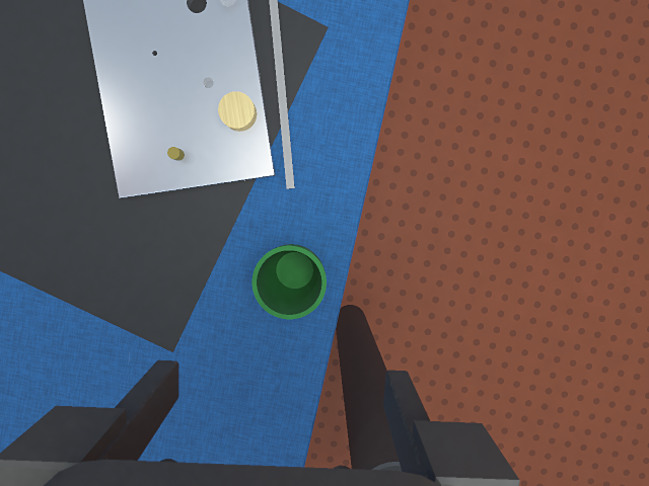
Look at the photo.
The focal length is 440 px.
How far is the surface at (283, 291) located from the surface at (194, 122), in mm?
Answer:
about 201 mm
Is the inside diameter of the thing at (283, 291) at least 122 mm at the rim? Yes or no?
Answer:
no
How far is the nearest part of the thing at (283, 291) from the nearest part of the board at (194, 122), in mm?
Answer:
about 77 mm
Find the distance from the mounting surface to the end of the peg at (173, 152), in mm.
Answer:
about 15 mm
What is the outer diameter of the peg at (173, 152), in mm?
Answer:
about 12 mm
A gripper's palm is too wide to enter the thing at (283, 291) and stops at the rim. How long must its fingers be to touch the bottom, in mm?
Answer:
about 80 mm
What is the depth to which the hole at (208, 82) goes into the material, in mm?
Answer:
about 11 mm
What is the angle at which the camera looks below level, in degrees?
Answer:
about 86°
